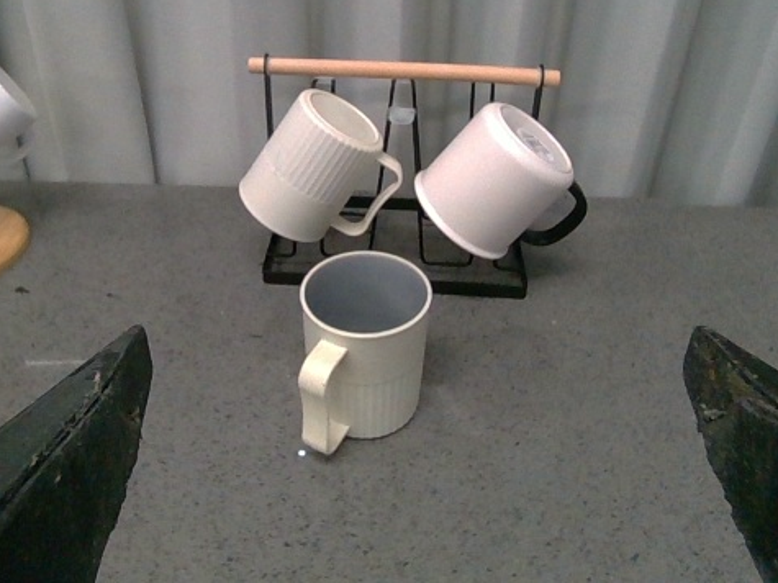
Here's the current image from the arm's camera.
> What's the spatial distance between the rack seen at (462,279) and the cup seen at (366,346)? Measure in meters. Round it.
0.21 meters
